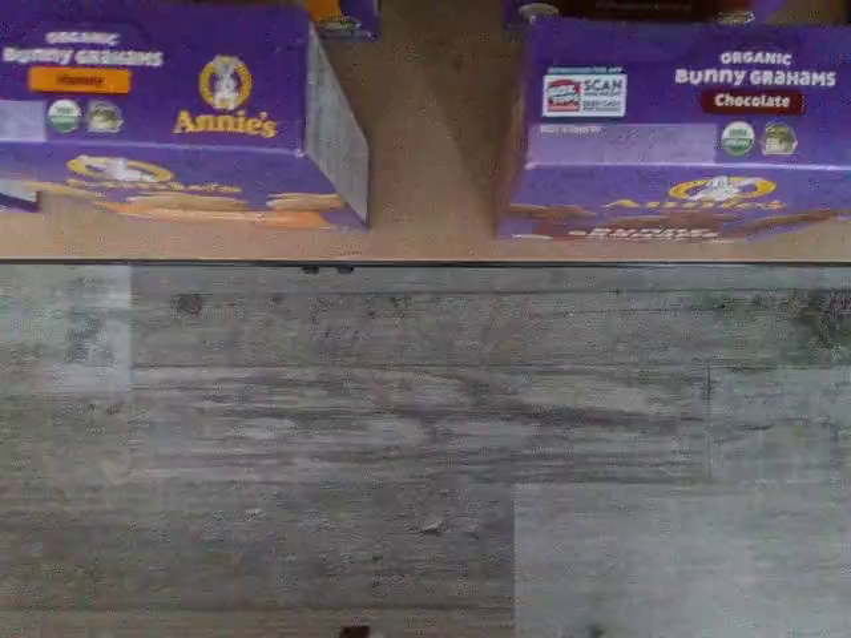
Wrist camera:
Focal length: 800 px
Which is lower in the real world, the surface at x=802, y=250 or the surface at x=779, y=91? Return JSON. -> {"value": "surface at x=802, y=250"}
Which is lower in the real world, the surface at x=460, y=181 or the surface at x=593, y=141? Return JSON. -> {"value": "surface at x=460, y=181"}
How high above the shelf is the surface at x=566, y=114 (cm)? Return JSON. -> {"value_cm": 20.3}
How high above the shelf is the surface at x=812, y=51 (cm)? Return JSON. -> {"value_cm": 20.4}
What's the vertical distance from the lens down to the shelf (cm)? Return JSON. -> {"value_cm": 45.1}
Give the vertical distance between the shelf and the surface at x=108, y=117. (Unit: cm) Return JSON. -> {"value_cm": 20.1}
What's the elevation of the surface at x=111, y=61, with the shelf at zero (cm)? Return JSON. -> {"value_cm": 20.1}
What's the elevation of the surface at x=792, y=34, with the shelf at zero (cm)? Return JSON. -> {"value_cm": 20.3}
